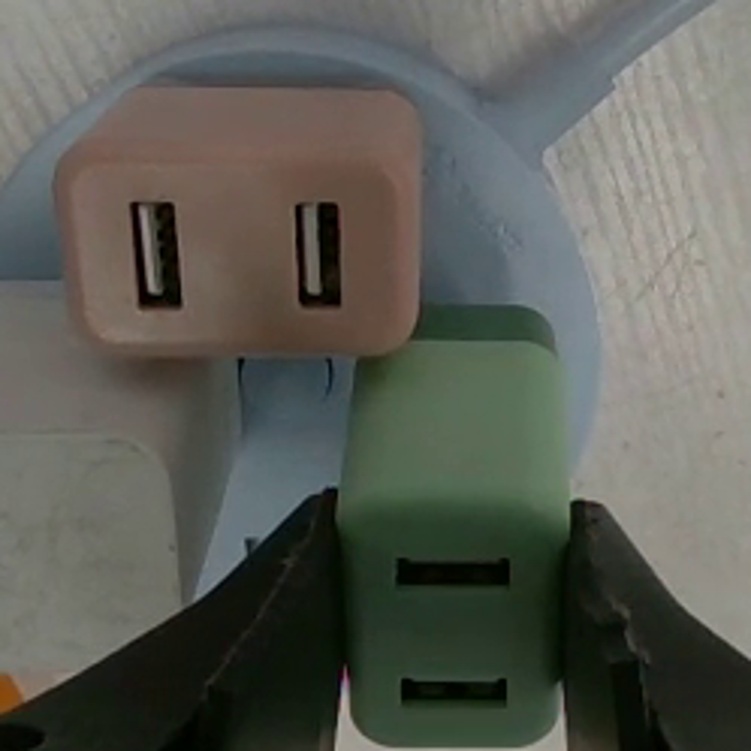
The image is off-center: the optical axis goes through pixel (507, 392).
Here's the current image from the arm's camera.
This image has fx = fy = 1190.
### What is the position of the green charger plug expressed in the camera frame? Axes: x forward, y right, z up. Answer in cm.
(12.7, -0.5, -1.3)

